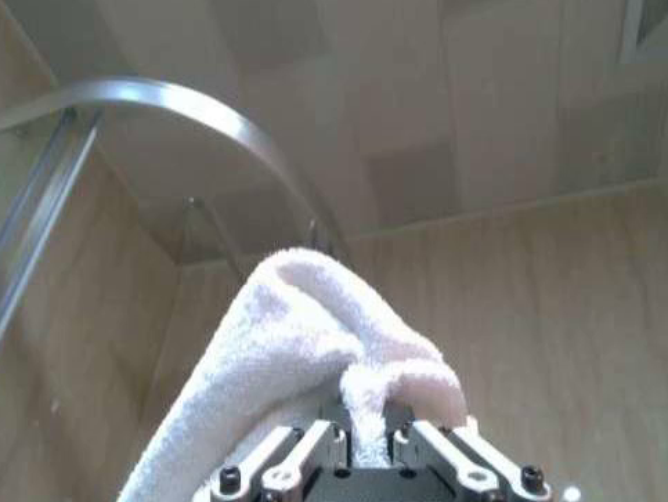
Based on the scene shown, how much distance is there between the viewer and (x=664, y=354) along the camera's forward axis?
107.0 centimetres

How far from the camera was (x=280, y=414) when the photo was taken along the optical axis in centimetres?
21.7

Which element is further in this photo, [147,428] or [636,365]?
[147,428]

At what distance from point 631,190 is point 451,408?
136.1 cm

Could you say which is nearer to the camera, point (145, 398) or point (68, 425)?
point (68, 425)

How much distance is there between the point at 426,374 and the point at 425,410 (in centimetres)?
1.3

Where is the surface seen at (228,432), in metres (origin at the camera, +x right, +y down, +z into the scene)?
(-0.050, 0.065, 0.213)

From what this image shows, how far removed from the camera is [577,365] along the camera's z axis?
112.7cm

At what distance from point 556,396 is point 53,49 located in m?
1.640

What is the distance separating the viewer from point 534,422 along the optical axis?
43.26 inches

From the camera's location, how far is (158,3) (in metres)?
1.251

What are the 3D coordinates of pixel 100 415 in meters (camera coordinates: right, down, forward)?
(-0.711, 0.376, 1.359)

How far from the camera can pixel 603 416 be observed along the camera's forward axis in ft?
3.472

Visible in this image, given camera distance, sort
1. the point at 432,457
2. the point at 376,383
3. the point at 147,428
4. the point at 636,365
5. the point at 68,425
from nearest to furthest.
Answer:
the point at 432,457 < the point at 376,383 < the point at 636,365 < the point at 68,425 < the point at 147,428

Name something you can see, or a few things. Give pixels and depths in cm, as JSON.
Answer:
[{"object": "towel", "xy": [296, 347], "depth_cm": 22.1}]

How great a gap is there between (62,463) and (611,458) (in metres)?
1.443

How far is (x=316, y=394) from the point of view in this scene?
0.719 ft

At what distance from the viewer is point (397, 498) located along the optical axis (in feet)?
0.415
